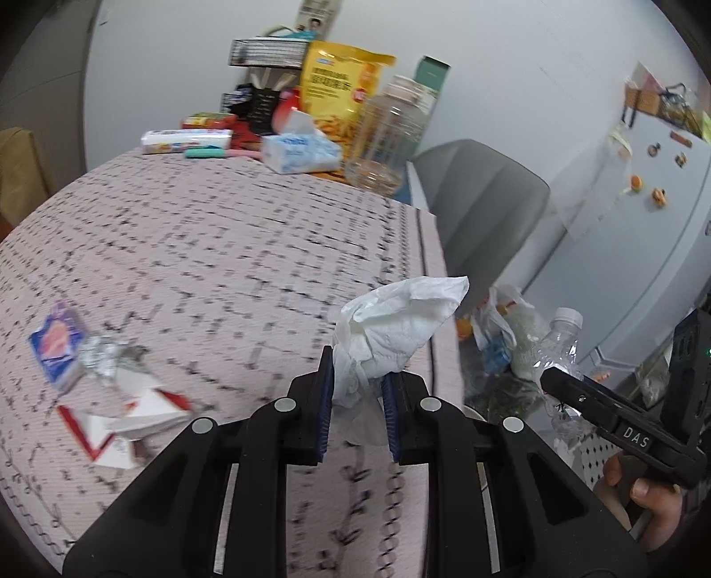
Prompt: Depth to the tissue pack at x=298, y=151, please.
Response: 17.0 inches

Prompt: I'd like the distance from the camera to the table at x=200, y=249.
Response: 10.2 inches

Prompt: What distance separates pixel x=368, y=319 from the camera?
Response: 4.1 inches

